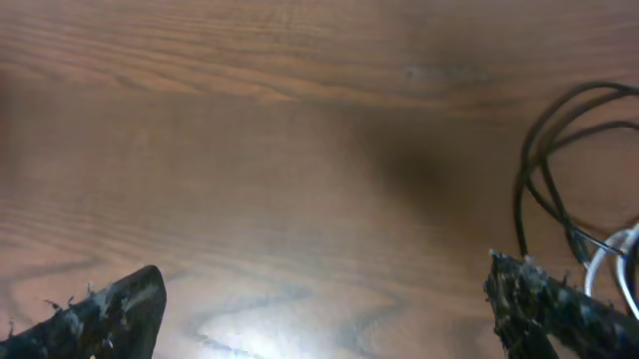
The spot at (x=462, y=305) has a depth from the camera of 27.4 centimeters.
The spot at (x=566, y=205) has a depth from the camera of 28.6 centimeters.
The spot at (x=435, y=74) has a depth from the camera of 32.3 centimeters.
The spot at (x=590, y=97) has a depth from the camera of 30.7 centimeters.
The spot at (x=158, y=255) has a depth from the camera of 30.2 centimeters.
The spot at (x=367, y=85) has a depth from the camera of 32.6 centimeters.
